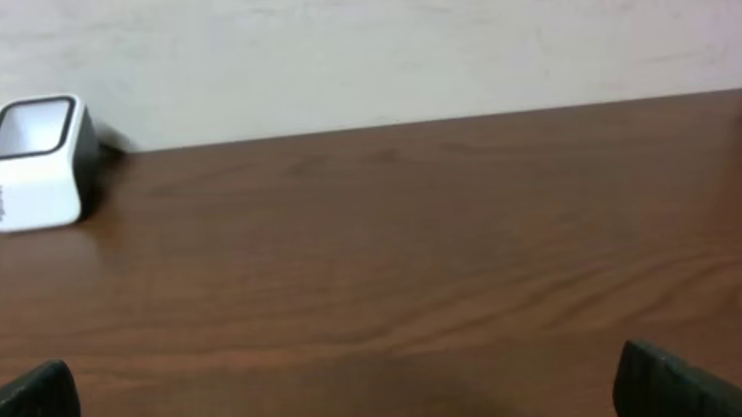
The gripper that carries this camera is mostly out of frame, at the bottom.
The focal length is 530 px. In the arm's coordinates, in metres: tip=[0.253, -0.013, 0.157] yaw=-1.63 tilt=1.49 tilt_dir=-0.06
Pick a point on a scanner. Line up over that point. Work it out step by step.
Scanner: at (33, 163)
Spot straight below the gripper: below the picture
Error right in the picture ≈ -0.265 m
Error up in the picture ≈ 0.343 m
Picture right, in the arm's axes = (cos(yaw), sin(yaw)) = (cos(-1.63), sin(-1.63)) = (-0.059, -0.998)
Picture up, in the arm's axes = (-sin(yaw), cos(yaw)) = (0.998, -0.059)
Move = error right × picture right + error up × picture up = -0.265 × (-0.059, -0.998) + 0.343 × (0.998, -0.059) = (0.358, 0.244) m
Target = tip + move = (0.253, -0.013) + (0.358, 0.244) = (0.611, 0.231) m
Distance to move = √(0.358² + 0.244²) = 0.433 m
Already lined up (within 0.02 m)? 0.433 ≥ 0.02, so no
